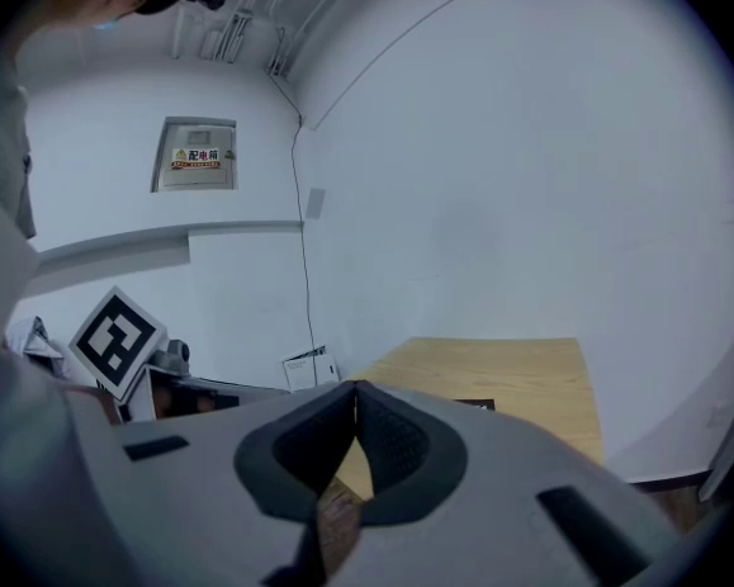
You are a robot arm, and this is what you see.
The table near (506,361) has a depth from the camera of 43.4 centimetres.
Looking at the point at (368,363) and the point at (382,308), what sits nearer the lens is the point at (382,308).
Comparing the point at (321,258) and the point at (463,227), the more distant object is the point at (321,258).
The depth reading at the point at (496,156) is 45.1 centimetres.
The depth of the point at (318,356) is 100.8 centimetres.
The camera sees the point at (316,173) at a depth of 103.1 centimetres.
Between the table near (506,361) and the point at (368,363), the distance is 76.7 centimetres.
